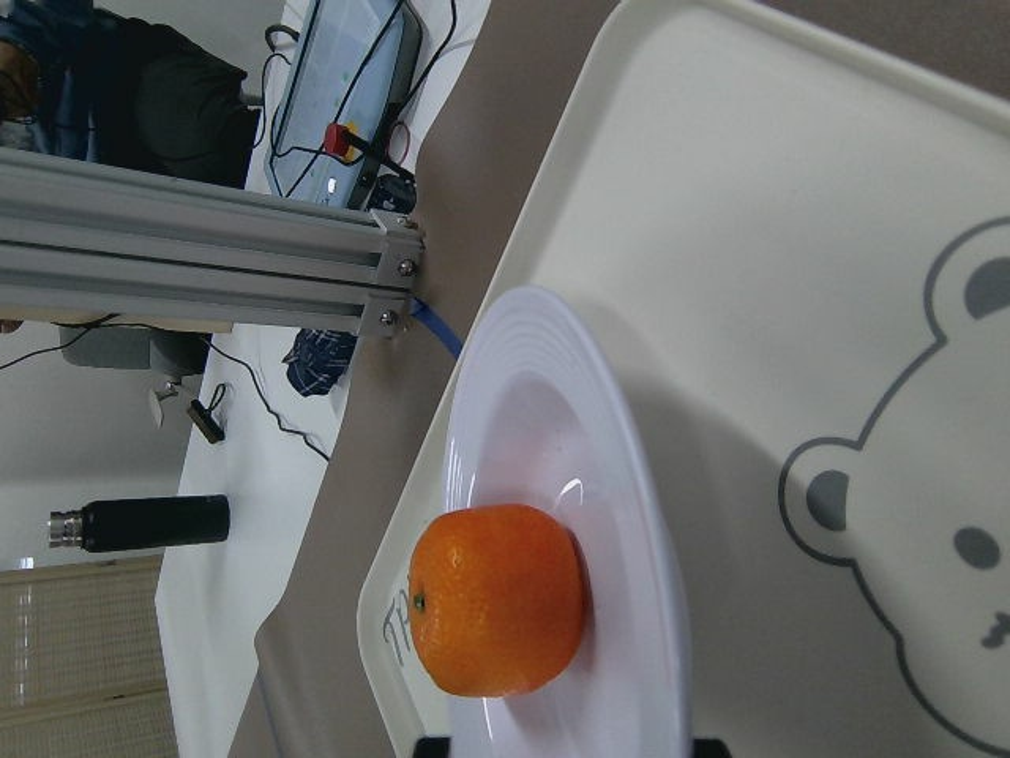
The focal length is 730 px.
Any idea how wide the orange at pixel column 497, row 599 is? 5.6 cm
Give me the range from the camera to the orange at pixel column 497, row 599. 20.8 cm
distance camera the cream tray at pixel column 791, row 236 22.0 cm
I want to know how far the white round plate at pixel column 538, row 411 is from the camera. 24.7 cm
